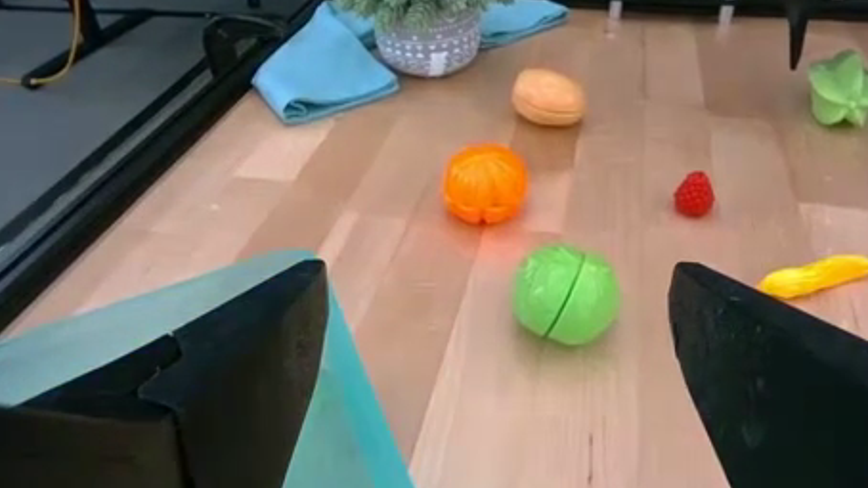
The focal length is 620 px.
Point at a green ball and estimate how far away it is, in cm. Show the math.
Position in the image: (564, 293)
Edge pixels: (517, 280), (616, 310)
Span in the image = √((616 − 517)² + (310 − 280)²) = 103 px
True span ≈ 4.8 cm
Distance = focal length × true span ÷ span in the image = 620 × 4.8 ÷ 103 = 28.9 cm
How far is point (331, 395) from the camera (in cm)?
28.8
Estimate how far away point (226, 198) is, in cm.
41.9
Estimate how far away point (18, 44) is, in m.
2.82
